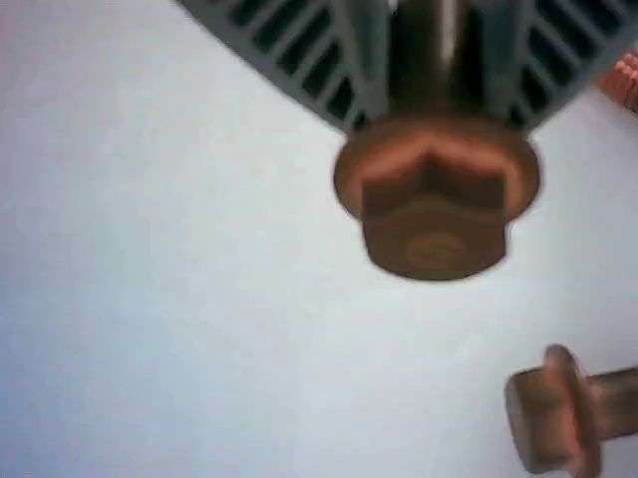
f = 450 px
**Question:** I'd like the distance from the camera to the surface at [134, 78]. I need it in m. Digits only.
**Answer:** 0.169

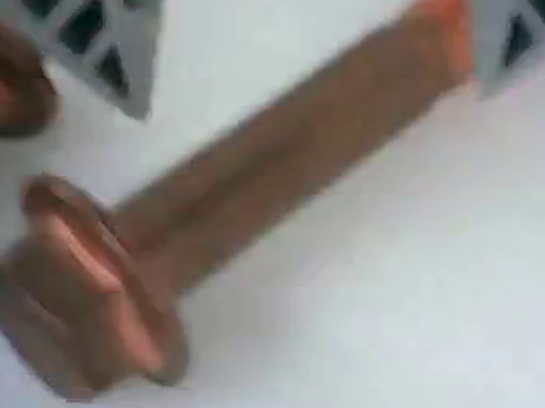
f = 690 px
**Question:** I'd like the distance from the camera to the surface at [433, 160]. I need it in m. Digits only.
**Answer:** 0.163

